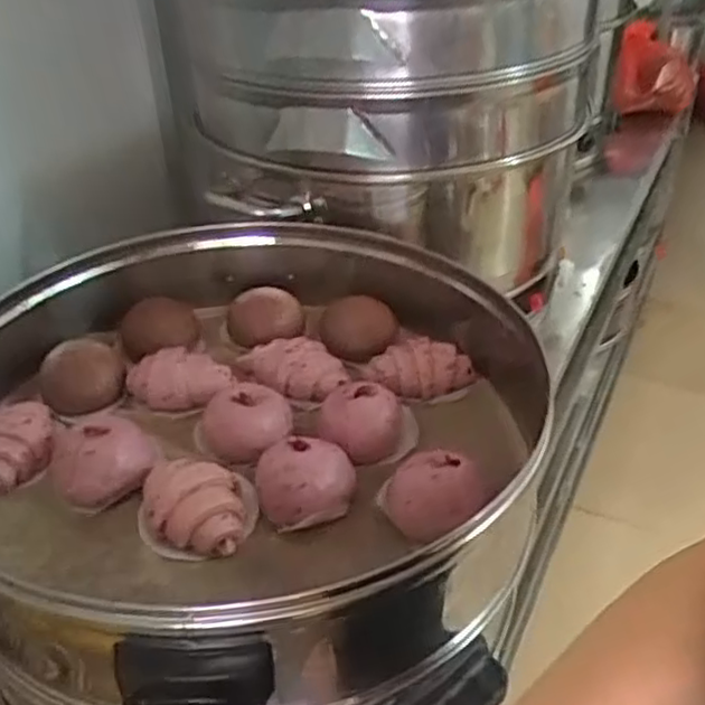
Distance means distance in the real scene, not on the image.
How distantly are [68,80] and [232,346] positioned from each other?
1.182 feet

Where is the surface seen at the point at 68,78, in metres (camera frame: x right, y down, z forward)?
(-0.319, -0.307, 0.844)

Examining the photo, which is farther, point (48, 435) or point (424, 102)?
point (424, 102)

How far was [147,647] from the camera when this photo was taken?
0.439 m

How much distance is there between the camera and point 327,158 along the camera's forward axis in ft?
2.558

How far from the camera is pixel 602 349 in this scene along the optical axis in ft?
4.938

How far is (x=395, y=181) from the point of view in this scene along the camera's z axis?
82.3 centimetres

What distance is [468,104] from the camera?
0.809m

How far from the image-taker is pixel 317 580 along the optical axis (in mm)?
562

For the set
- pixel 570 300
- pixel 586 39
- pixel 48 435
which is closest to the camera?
pixel 48 435

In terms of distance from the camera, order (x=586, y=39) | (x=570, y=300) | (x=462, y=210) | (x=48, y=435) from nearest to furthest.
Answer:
(x=48, y=435) < (x=586, y=39) < (x=462, y=210) < (x=570, y=300)

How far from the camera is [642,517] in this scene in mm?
2182

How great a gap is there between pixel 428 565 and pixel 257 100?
53.5 cm

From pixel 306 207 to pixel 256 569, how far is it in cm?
42.8

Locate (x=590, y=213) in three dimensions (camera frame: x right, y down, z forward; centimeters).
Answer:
(48.2, -28.2, 152.4)

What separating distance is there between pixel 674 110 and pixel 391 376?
1319 millimetres

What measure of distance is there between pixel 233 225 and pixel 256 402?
0.773 ft

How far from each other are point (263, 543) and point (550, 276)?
22.89 inches

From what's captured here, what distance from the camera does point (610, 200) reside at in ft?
5.085

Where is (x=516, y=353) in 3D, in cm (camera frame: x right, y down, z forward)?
(16.8, 0.1, 77.2)

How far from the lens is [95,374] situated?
2.350 ft

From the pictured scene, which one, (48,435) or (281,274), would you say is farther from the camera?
(281,274)

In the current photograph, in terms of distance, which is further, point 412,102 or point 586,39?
point 586,39
